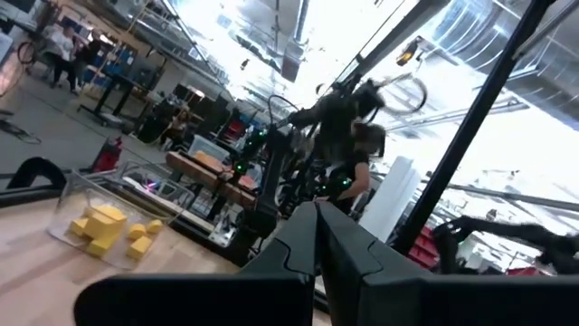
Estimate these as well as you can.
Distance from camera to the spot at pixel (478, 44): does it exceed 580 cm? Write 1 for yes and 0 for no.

0

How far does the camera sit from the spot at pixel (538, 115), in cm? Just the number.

301.4

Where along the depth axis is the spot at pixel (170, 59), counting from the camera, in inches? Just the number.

188.5

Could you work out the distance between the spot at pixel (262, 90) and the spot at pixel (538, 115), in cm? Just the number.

369.0

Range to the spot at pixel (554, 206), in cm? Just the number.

384.9

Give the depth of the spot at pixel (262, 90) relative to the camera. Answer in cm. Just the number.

494.1

